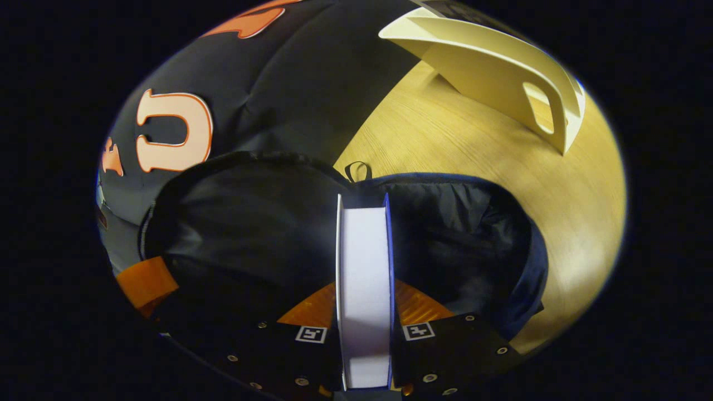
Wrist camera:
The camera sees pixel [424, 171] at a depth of 288 mm.
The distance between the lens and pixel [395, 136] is 361 mm.
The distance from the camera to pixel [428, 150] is 287 mm.
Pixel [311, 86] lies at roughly 298 mm from the camera.
